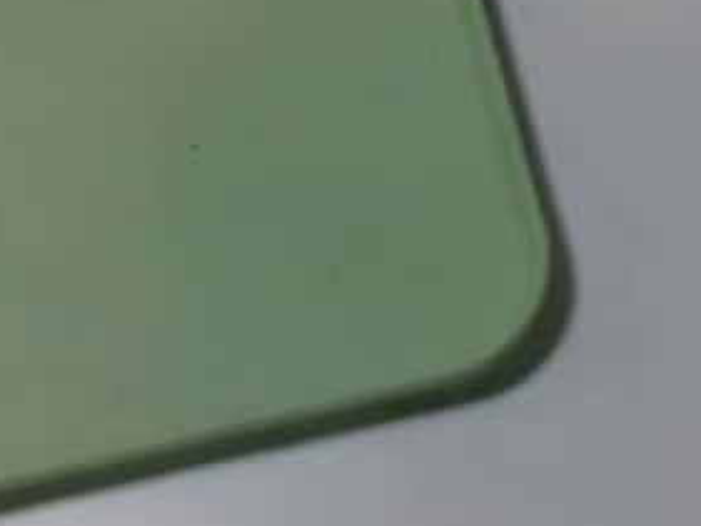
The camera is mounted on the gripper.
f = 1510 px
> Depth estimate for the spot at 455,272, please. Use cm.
It's about 37.9cm away.
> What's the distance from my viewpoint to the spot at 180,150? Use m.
It's roughly 0.404m from the lens.
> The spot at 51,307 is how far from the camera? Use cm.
Its depth is about 39.0cm.
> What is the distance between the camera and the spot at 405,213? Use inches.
Somewhere near 15.3in.
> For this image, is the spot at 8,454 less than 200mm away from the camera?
No.
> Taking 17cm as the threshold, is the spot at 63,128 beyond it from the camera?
Yes.
